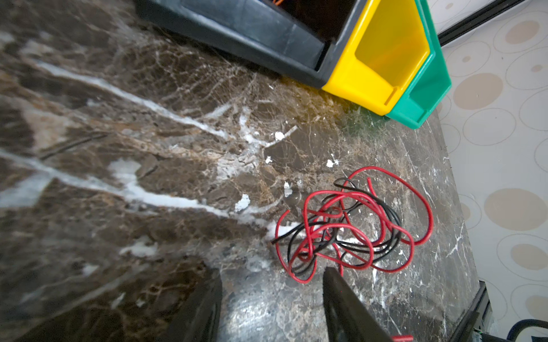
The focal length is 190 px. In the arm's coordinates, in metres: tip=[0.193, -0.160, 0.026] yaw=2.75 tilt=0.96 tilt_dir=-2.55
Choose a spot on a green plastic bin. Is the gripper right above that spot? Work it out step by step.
Green plastic bin: at (429, 87)
Spot straight below the gripper: (246, 274)
Error right in the image ≈ 0.265 m
Error up in the image ≈ 0.211 m
Image right, in the arm's axes = (cos(yaw), sin(yaw)) = (cos(2.75), sin(2.75)) = (-0.924, 0.382)
Image up, in the arm's axes = (-sin(yaw), cos(yaw)) = (-0.382, -0.924)
Move = error right × image right + error up × image up = 0.265 × (-0.924, 0.382) + 0.211 × (-0.382, -0.924) = (-0.325, -0.094) m
Target = tip + move = (0.193, -0.160) + (-0.325, -0.094) = (-0.132, -0.254) m
Distance to move = √((-0.325)² + (-0.094)²) = 0.338 m
Lined up (within 0.02 m)? 0.338 ≥ 0.02, so no
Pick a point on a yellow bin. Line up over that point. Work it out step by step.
Yellow bin: at (387, 49)
Spot straight below the gripper: (246, 274)
Error right in the image ≈ 0.143 m
Error up in the image ≈ 0.205 m
Image right, in the arm's axes = (cos(yaw), sin(yaw)) = (cos(2.75), sin(2.75)) = (-0.924, 0.382)
Image up, in the arm's axes = (-sin(yaw), cos(yaw)) = (-0.382, -0.924)
Move = error right × image right + error up × image up = 0.143 × (-0.924, 0.382) + 0.205 × (-0.382, -0.924) = (-0.210, -0.135) m
Target = tip + move = (0.193, -0.160) + (-0.210, -0.135) = (-0.017, -0.295) m
Distance to move = √((-0.210)² + (-0.135)²) = 0.250 m
Already lined up (within 0.02 m)? 0.250 ≥ 0.02, so no
